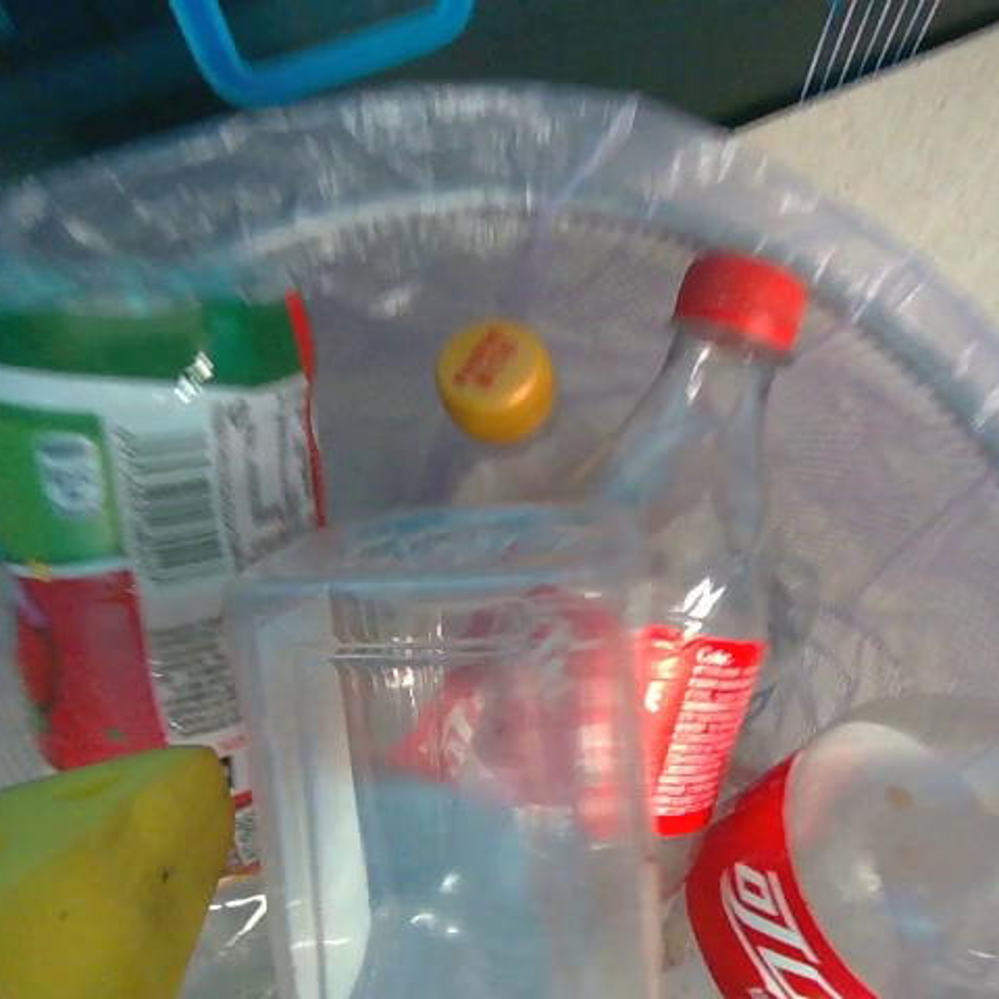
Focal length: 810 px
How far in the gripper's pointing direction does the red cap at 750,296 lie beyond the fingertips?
12.0 centimetres
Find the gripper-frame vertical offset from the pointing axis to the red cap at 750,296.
up 2.9 centimetres
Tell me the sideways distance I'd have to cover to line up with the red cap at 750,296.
right 2.7 centimetres
